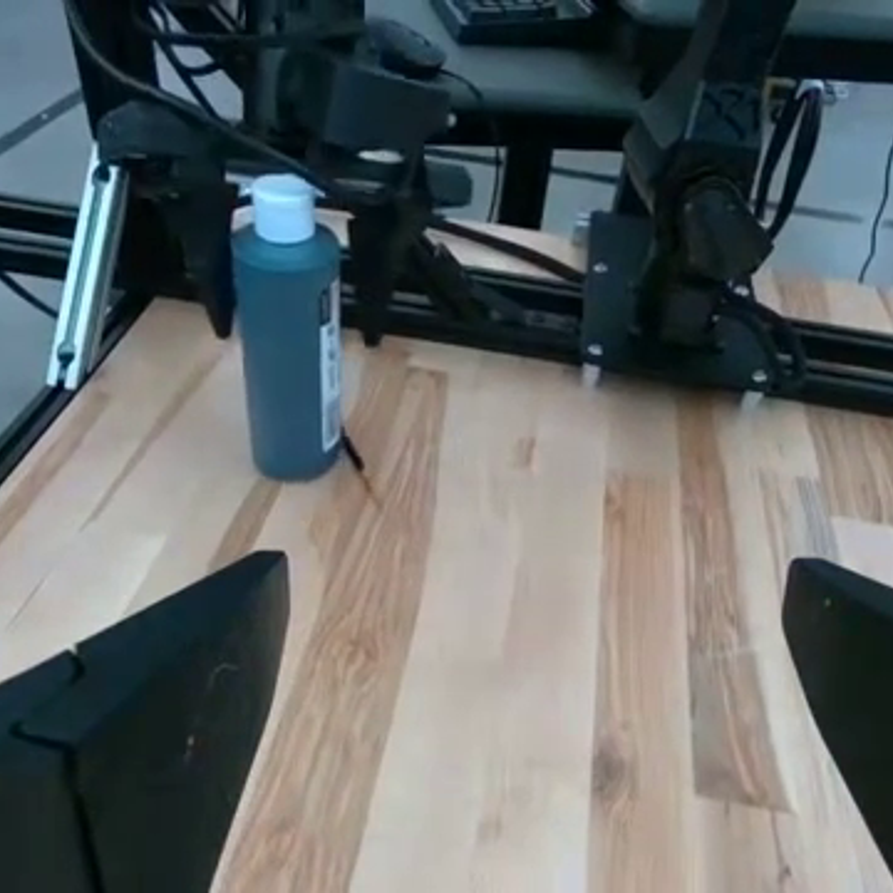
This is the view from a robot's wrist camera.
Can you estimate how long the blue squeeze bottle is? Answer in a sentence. Judging from the image, the blue squeeze bottle is about 16.2 cm long.
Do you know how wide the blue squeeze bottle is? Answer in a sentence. The breadth of the blue squeeze bottle is about 4.9 cm.
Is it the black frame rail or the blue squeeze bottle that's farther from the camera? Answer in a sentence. In this photo, of the black frame rail and the blue squeeze bottle, the more distant one is the black frame rail.
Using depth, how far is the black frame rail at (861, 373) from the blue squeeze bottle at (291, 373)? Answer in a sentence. Going straight from the black frame rail to the blue squeeze bottle covers 39.1 cm.
